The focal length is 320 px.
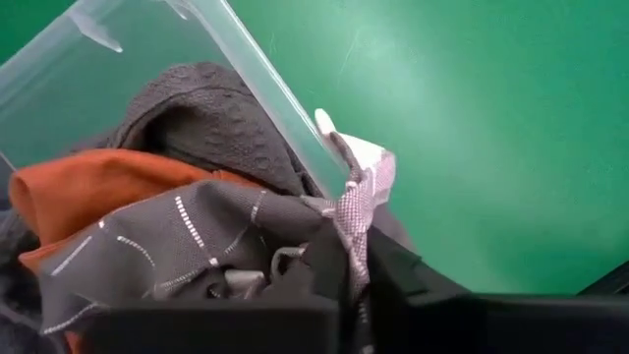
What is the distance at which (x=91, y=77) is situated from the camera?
0.27 meters

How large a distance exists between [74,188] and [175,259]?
5.1cm

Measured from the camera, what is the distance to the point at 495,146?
0.26 meters

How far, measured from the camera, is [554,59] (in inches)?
9.86

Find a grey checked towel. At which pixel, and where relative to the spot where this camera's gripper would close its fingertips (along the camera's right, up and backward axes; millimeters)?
(177,245), offset (-60, -5, -1)

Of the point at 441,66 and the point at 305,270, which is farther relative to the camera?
the point at 441,66

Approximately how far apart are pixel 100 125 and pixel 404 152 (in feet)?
0.85

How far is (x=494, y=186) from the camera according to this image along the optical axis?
0.27 metres

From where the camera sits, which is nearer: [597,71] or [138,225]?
[138,225]

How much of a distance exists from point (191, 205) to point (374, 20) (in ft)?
0.72

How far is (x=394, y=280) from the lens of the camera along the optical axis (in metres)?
0.07

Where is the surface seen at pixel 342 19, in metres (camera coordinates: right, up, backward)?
(0.019, 0.130, -0.260)

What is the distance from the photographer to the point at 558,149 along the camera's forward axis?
0.26m

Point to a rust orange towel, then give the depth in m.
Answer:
[88, 182], 0.121 m

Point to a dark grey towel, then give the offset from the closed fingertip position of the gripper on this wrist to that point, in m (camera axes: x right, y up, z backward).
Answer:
[205, 108], offset (-0.057, 0.047, -0.021)

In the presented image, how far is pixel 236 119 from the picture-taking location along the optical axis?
0.430 ft

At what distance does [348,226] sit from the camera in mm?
89

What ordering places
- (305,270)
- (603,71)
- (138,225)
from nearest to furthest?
(305,270) < (138,225) < (603,71)

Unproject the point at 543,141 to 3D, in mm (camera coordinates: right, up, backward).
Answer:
(182, 30, -258)

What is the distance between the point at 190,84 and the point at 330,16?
170mm
